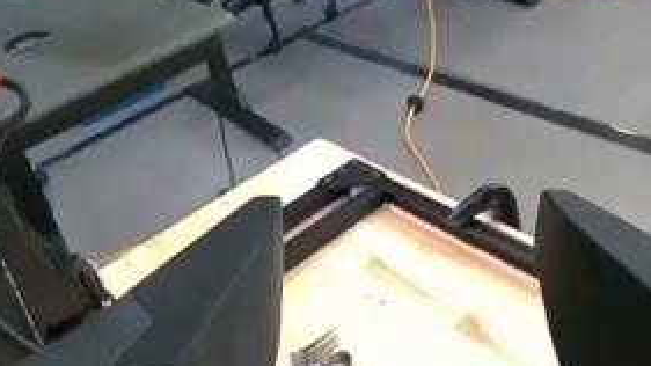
1. What depth does the camera see the surface at [346, 56] at?
315 cm
2. What depth does the camera see the surface at [439, 72] at?
287 cm
3. What depth does the camera see the surface at [385, 218] at?
84 cm
4. What depth does the camera see the surface at [554, 228] at?
10 cm
